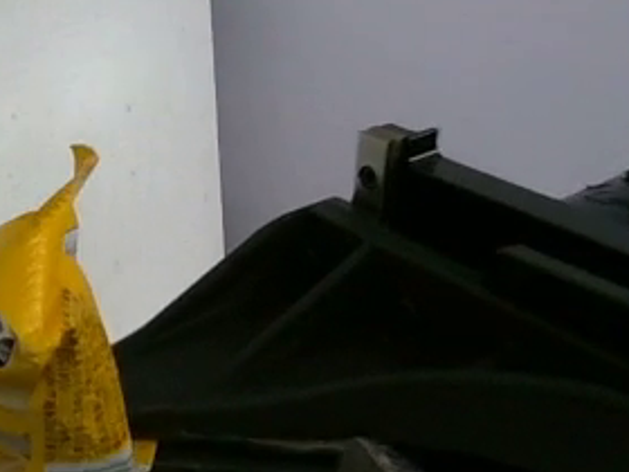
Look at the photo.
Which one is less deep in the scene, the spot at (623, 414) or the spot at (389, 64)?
spot at (623, 414)
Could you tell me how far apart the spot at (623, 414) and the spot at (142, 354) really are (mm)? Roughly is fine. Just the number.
93
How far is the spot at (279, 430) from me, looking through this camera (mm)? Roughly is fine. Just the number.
171
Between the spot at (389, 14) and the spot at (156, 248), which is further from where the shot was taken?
spot at (389, 14)
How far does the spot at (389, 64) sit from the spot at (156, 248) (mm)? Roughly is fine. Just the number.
234
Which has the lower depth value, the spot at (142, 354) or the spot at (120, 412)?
spot at (120, 412)
